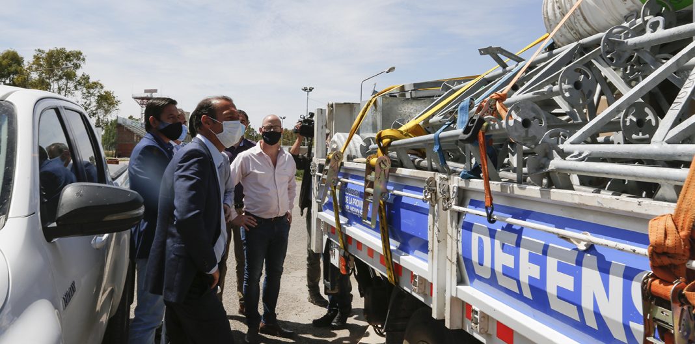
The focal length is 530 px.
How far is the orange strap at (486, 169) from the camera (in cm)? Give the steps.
Edge pixels: (481, 129), (489, 209)
Real size: about 33.2 cm
Size in pixels = sqrt((489 - 481)^2 + (209 - 129)^2) = 80 px
Distance from the camera = focal length * real size / size in pixels = 530 * 33.2 / 80 = 219.9 cm
